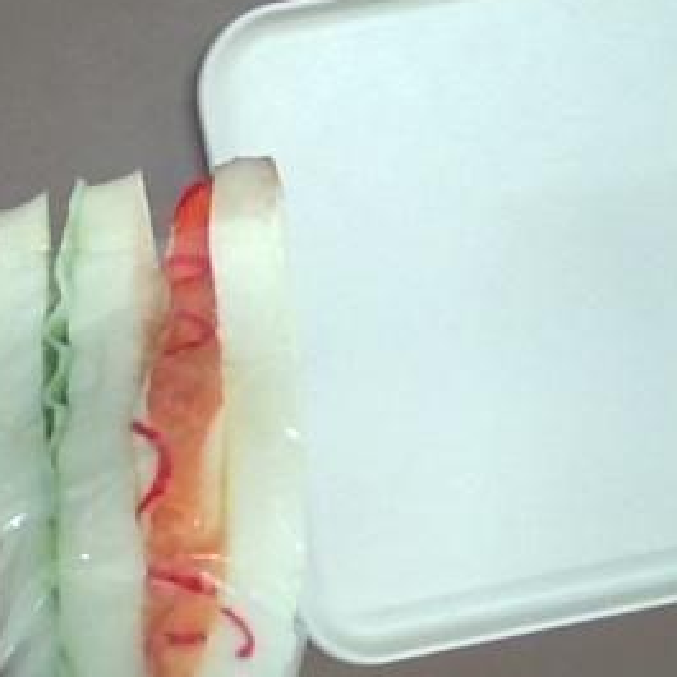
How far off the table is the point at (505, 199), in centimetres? 0.0
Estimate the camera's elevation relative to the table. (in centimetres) 39.6
